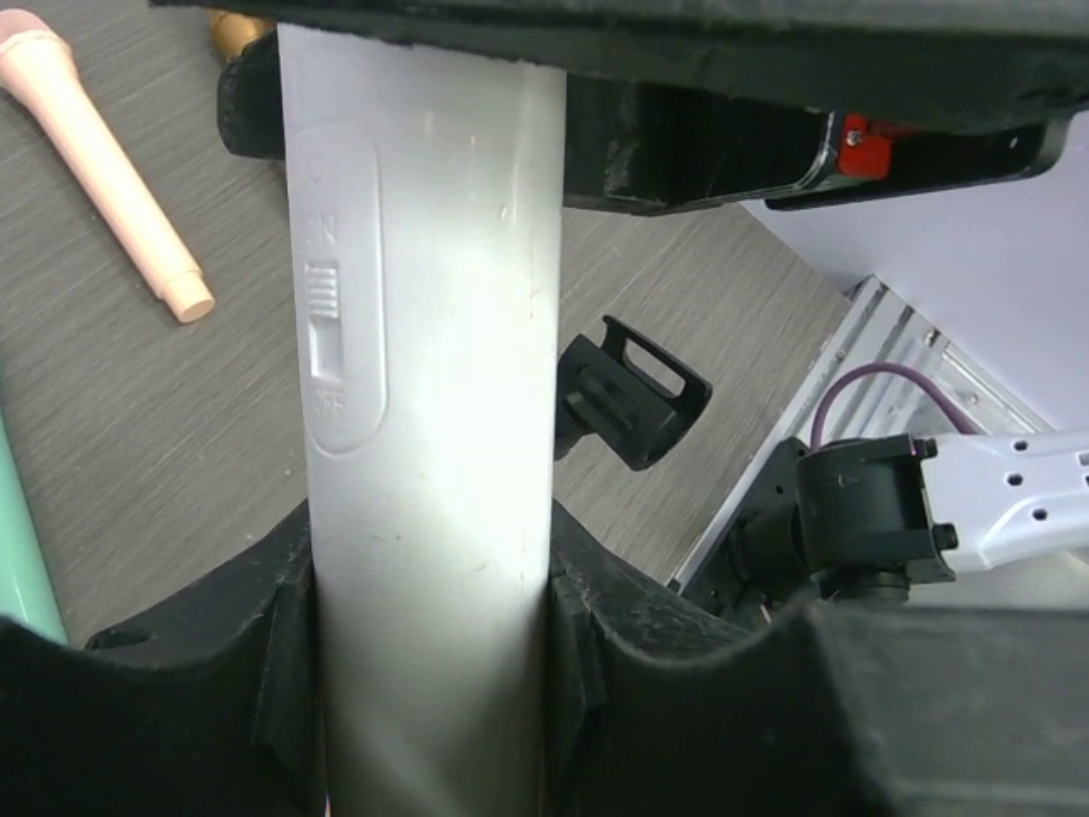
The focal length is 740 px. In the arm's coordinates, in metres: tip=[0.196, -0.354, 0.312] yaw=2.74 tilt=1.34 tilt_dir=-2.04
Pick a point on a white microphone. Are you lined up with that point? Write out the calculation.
White microphone: at (429, 426)
Where the gripper would land, going straight down: (431, 501)
Error right in the picture: about -0.016 m
Error up in the picture: about -0.012 m (measured parallel to the ground, though from here the point appears above the landing spot)
Picture right, in the arm's axes = (cos(yaw), sin(yaw)) = (cos(2.74), sin(2.74)) = (-0.920, 0.391)
Picture up, in the arm's axes = (-sin(yaw), cos(yaw)) = (-0.391, -0.920)
Move = error right * picture right + error up * picture up = -0.016 * (-0.920, 0.391) + (-0.012) * (-0.391, -0.920) = (0.019, 0.005) m
Target = tip + move = (0.196, -0.354) + (0.019, 0.005) = (0.215, -0.349) m
Distance to move = sqrt(0.019^2 + 0.005^2) = 0.01965 m
Lined up (within 0.02 m)? 0.01965 < 0.02, so yes
